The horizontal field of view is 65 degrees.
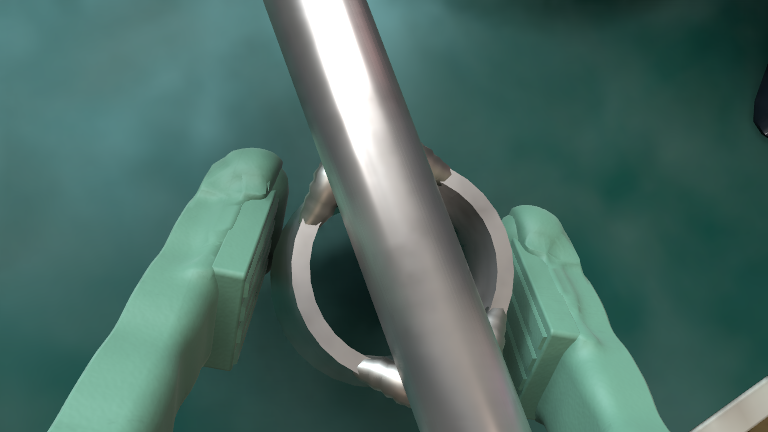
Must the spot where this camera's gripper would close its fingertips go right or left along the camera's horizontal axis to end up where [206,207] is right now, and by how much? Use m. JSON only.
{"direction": "left", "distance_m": 0.033}

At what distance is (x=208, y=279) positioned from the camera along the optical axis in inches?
3.70

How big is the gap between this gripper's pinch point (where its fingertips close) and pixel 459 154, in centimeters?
5.7

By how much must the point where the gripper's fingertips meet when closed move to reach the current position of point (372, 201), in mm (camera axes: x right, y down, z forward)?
(-2, -7, -44)

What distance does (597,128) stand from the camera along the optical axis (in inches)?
7.52

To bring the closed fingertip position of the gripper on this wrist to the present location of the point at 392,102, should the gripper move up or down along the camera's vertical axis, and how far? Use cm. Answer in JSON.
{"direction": "up", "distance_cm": 2.3}

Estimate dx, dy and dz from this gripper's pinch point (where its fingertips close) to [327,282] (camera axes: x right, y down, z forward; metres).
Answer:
(-0.016, 0.014, 0.033)

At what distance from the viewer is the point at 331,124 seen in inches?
3.69

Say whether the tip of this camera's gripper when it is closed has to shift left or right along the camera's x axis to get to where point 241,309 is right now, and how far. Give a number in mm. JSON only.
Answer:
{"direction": "left", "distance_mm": 24}

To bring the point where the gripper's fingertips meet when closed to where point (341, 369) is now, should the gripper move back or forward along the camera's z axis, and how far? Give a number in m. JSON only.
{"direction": "back", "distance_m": 0.022}

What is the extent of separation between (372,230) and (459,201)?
0.081 feet

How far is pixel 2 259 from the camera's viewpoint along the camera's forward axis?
15.6 cm

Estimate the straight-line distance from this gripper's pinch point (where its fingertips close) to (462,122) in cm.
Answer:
6.3

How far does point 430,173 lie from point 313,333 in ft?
0.107

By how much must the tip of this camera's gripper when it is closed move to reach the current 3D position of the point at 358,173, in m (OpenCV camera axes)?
(-0.004, -0.012, -0.044)

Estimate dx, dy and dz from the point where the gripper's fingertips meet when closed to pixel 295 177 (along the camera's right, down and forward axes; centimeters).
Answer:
(-2.6, -1.6, 3.7)

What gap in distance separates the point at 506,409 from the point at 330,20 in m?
0.065

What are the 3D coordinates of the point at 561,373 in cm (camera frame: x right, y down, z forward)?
(3.1, 2.7, 10.4)

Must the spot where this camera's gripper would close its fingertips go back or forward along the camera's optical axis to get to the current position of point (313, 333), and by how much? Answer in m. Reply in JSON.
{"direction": "back", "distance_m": 0.037}

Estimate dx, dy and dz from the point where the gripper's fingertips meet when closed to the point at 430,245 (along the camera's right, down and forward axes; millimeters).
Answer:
(7, -1, -45)
